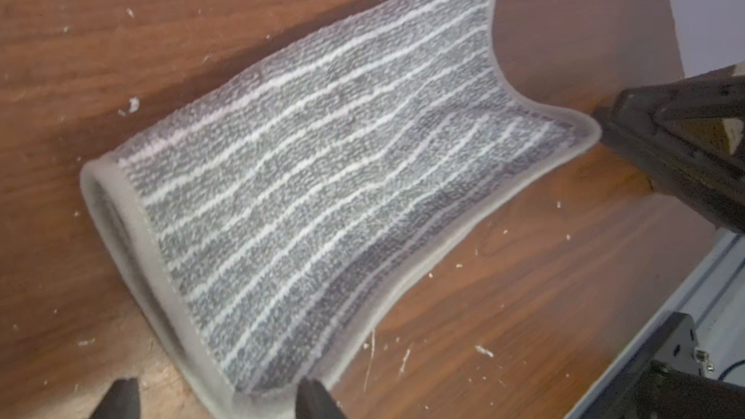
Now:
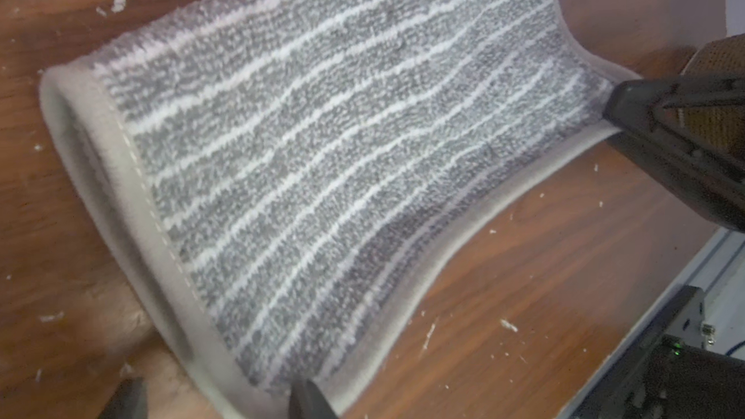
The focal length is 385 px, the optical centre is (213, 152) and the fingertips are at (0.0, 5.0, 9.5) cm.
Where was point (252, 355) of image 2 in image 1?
[237, 368]
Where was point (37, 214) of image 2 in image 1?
[76, 263]
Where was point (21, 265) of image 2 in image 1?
[64, 302]
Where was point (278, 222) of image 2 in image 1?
[257, 263]
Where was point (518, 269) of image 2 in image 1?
[489, 299]
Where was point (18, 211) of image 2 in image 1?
[63, 261]
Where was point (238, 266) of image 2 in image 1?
[224, 297]
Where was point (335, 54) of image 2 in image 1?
[298, 130]
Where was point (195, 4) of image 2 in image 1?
[188, 107]
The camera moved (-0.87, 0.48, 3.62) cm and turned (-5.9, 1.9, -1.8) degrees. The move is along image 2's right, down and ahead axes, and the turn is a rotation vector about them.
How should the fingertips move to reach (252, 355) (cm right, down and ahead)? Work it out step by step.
In image 1: (237, 368)
Lens distortion: small, but non-square pixels can throw off triangulation
Estimated depth ≈ 11.1 cm
Right of the camera ≈ 1.1 cm
Down from the camera ≈ 5.5 cm
From the fingertips = (right, down, depth) - fingertips = (1.1, 5.5, 11.1) - (0.0, 5.0, 9.5) = (1.1, 0.5, 1.6) cm
If I closed now, would that point be between the fingertips? maybe
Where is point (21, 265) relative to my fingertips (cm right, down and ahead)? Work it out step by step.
In image 1: (64, 302)
Lens distortion: small
With the camera's turn undone = (64, 302) rotated by (5.9, -1.9, 1.8) degrees = (50, 255)
Shift in x = 50 - 21 = 29 px
Pixels from centre = 50 - 213 = -163 px
Depth = (focal length · move right - pixels from centre · move ahead) / shift = (385 · (-0.87) - (-163) · 3.62) / 29 = (-334.95 - (-590.06)) / 29 = 255.11 / 29 = 8.8 cm
Right of the camera ≈ -4.4 cm
Down from the camera ≈ 2.4 cm
From the fingertips = (right, down, depth) - fingertips = (-4.4, 2.4, 8.8) - (0.0, 5.0, 9.5) = (-4.4, -2.6, -0.7) cm
If I closed now, would that point be between the fingertips? no
